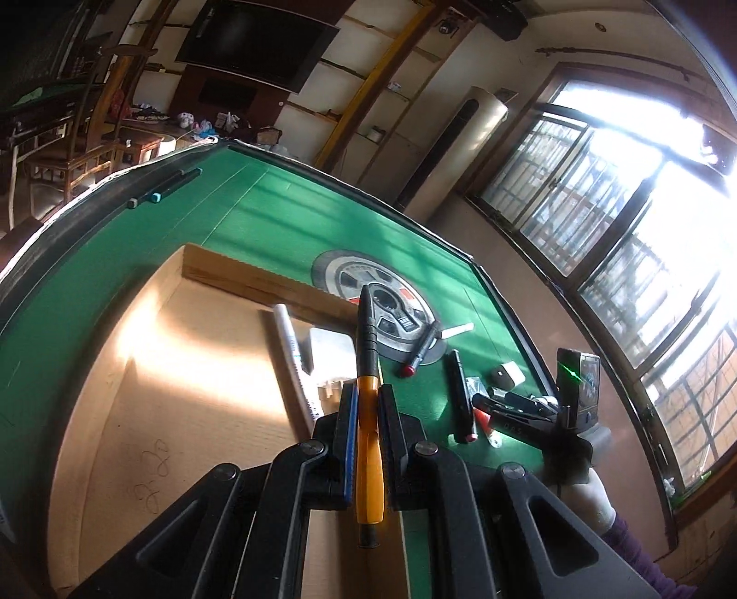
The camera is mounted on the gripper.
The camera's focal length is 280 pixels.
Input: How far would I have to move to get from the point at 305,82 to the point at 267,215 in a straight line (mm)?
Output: 2195
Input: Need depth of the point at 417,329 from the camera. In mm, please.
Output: 409
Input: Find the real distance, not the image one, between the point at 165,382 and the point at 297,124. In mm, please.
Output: 2520
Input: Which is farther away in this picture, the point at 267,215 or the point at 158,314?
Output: point at 267,215
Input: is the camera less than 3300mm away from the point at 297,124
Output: Yes
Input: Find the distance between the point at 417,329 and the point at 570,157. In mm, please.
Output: 1912
